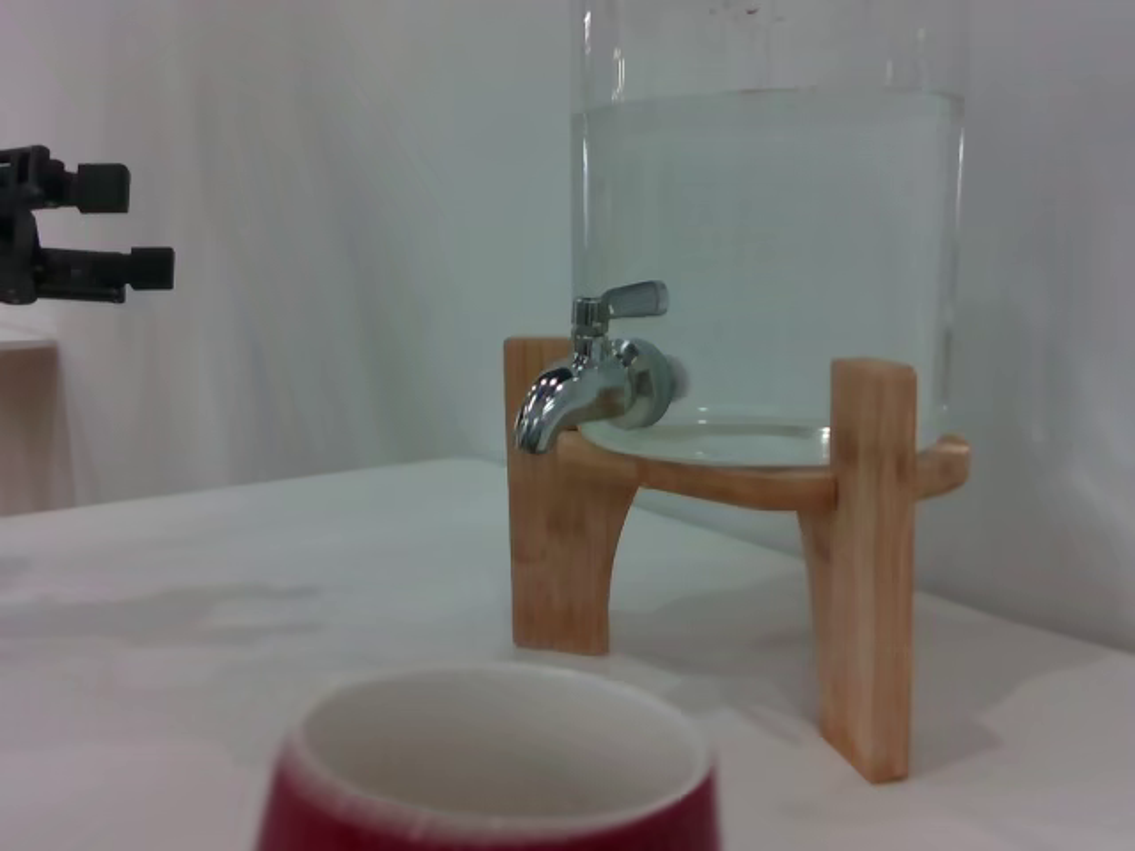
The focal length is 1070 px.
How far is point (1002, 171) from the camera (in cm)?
51.7
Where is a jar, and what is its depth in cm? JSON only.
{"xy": [767, 160], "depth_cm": 37.6}
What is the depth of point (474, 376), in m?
0.944
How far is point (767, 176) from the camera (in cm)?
37.7
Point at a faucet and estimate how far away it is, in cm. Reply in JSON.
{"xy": [616, 380], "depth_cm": 39.3}
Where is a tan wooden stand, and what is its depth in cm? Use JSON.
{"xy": [570, 495], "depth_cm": 47.8}
